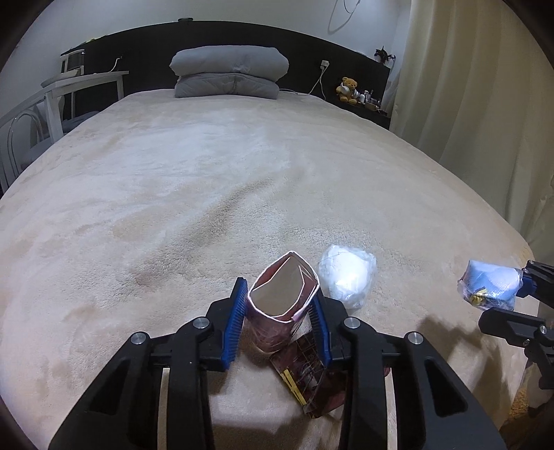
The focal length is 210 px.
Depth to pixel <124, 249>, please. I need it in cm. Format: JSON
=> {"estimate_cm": 14.5}
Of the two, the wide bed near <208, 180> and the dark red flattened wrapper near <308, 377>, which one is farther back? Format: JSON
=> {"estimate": "wide bed"}
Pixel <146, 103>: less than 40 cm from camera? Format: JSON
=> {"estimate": false}
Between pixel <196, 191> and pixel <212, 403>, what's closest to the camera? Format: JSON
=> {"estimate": "pixel <212, 403>"}
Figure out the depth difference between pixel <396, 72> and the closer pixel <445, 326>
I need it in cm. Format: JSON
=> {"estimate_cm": 133.3}
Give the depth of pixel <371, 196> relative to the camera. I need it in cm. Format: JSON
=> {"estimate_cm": 29.1}
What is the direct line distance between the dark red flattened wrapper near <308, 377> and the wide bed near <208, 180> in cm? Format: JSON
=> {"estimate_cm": 22.6}
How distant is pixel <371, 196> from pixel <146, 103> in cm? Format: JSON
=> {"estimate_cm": 104.6}
